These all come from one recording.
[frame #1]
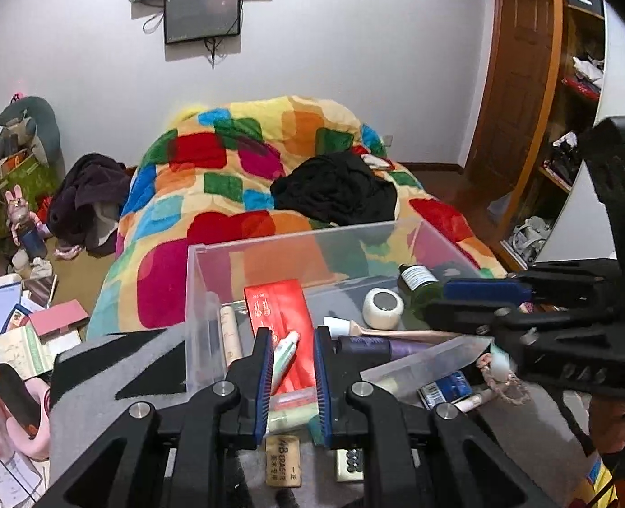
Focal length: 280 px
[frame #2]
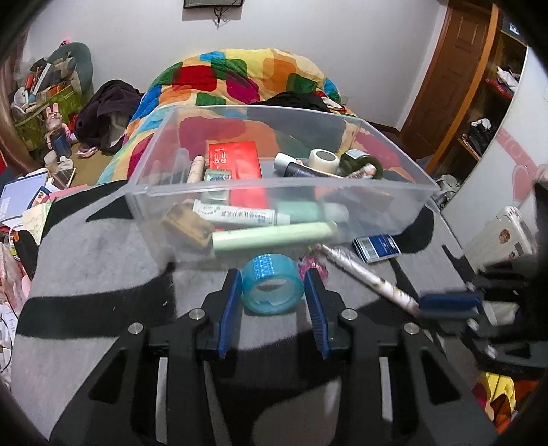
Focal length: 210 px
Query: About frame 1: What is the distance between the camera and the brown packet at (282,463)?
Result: 14.8 cm
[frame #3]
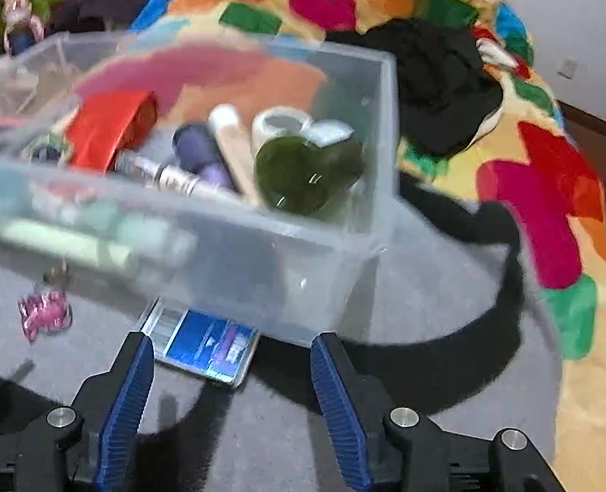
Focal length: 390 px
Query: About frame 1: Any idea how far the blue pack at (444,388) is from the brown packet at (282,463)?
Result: 14.9 cm
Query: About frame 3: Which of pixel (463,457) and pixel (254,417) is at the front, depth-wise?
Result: pixel (463,457)
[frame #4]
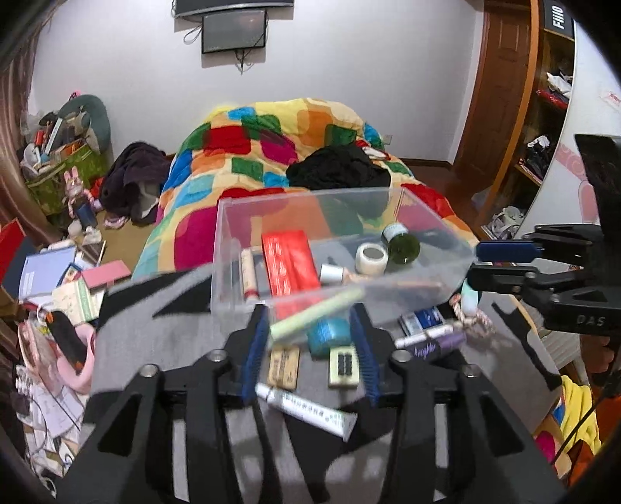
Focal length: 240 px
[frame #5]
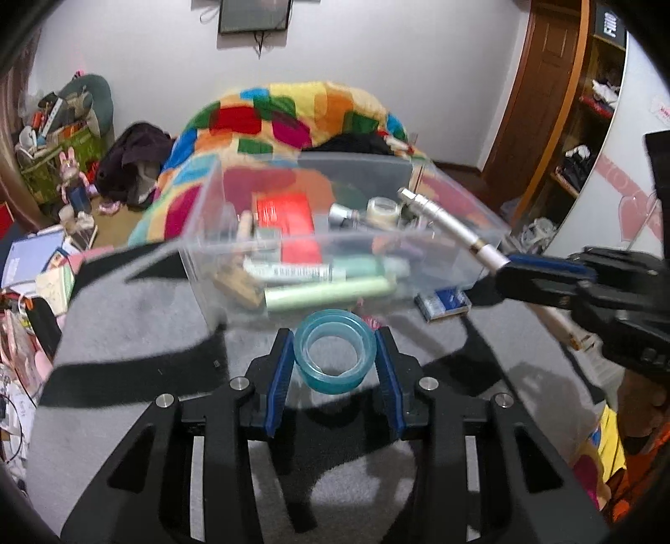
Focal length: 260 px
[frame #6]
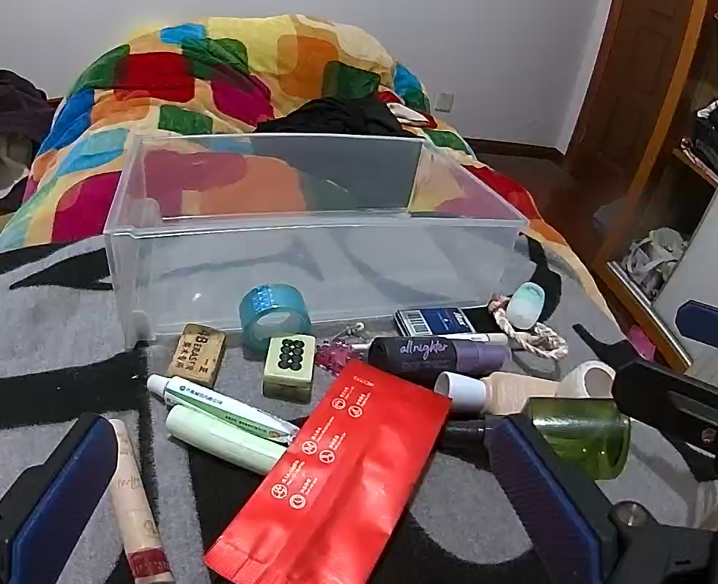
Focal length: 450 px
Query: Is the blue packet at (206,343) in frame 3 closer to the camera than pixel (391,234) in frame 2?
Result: yes
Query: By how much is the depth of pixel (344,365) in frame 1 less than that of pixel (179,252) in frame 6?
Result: 12.0 cm
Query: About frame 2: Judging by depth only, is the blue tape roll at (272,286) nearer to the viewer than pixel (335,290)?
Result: yes
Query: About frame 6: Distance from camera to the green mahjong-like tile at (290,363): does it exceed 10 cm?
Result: yes
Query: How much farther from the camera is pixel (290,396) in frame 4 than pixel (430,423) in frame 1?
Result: 9.5 cm
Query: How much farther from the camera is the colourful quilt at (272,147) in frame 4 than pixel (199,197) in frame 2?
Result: 62.2 cm
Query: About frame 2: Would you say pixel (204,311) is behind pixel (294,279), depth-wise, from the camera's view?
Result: no
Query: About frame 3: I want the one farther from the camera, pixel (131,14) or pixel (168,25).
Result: pixel (131,14)
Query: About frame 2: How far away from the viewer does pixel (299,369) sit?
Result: 10.9 cm
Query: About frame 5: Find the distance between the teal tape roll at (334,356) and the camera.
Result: 17.0 cm
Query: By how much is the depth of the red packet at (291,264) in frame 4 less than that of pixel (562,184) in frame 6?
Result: 195.4 cm
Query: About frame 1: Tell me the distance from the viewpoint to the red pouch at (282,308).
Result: 25.0 cm
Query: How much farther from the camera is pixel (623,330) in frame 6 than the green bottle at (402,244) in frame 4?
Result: 108.3 cm
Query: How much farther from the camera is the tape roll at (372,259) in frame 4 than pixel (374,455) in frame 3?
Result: 21.5 cm
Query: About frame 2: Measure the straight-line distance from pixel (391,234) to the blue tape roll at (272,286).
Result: 15.2 cm
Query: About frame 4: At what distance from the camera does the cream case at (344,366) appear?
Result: 17.8 cm
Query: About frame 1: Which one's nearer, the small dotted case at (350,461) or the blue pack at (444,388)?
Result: the small dotted case
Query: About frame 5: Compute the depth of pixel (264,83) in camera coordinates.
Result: 124.6 cm
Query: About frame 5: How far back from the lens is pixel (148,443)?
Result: 4.6 cm
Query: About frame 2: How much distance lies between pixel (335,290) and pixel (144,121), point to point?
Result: 65.0 cm
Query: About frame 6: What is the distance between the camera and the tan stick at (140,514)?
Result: 14.7 cm
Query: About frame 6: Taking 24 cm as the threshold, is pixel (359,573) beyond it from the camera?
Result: no
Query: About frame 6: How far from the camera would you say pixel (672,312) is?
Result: 123.4 cm
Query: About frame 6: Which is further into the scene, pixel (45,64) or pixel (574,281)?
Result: pixel (45,64)
